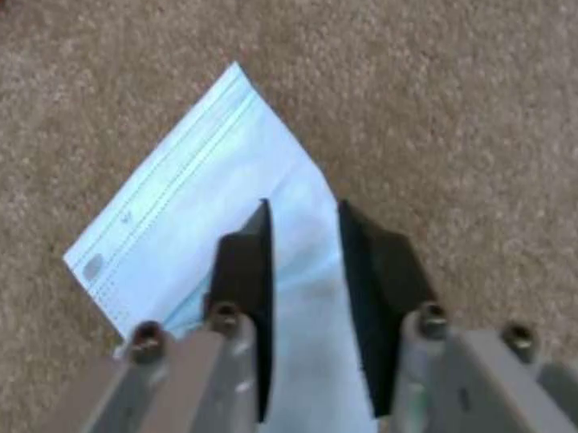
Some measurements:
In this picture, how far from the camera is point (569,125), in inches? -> 6.4 in
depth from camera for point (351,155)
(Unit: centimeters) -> 16.2 cm
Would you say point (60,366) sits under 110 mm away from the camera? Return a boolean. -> False
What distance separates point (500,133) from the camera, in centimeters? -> 16.3 cm
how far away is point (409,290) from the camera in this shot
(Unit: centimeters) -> 9.3 cm
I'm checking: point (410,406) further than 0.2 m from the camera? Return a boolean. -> False
